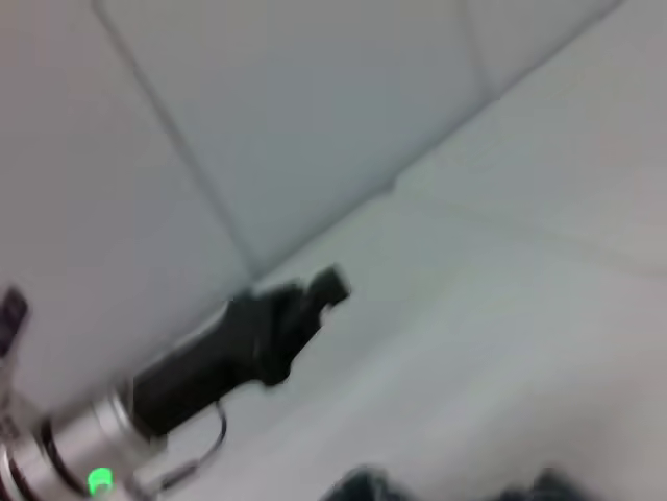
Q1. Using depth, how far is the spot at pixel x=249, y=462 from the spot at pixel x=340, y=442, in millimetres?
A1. 80

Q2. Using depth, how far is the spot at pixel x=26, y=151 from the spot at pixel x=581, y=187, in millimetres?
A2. 526

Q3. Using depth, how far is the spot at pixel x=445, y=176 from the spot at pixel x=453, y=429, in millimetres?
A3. 338

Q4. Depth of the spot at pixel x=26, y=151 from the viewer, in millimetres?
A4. 617

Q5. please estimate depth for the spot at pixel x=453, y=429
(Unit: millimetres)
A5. 440

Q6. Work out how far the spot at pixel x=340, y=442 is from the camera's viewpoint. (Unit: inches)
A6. 18.9

